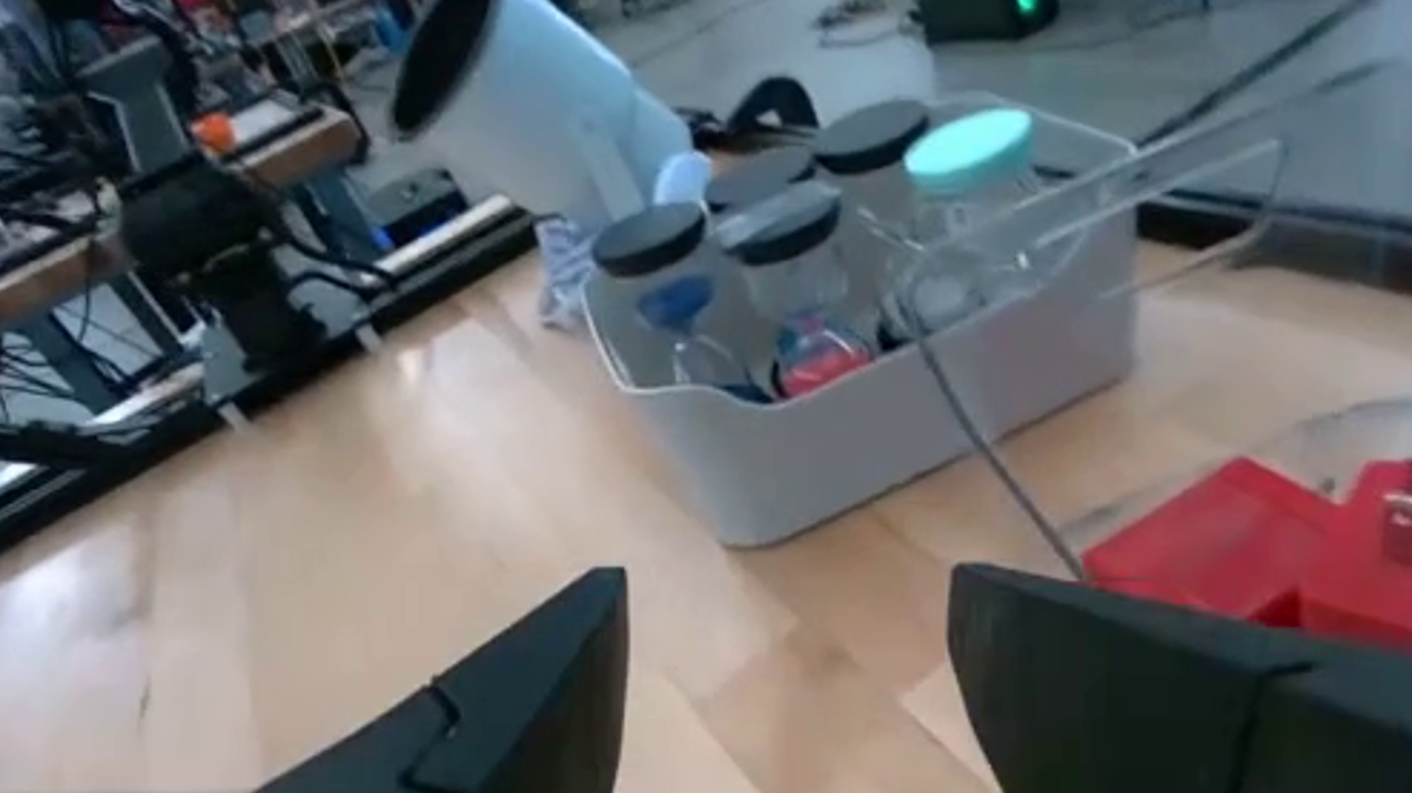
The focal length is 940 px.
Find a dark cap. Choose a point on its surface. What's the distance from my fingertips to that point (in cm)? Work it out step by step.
Where the fingertips would meet: pixel (803, 614), depth ≈ 10.9 cm
Dark cap: pixel (860, 144), depth ≈ 35.0 cm
Forward = object depth - fingertip depth = 35.0 - 10.9 = 24.1 cm
Right of the fingertips ≈ 4.5 cm
Down from the fingertips ≈ -13.5 cm
Straight-line distance = sqrt(forward^2 + right^2 + down^2) = sqrt(24.1^2 + 4.5^2 + (-13.5)^2) = 28.0 cm
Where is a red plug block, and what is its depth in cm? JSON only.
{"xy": [1399, 582], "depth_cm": 18.2}
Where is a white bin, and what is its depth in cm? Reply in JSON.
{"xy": [783, 465], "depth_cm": 32.5}
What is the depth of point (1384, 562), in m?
0.186
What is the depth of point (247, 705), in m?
0.388
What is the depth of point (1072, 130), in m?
0.346
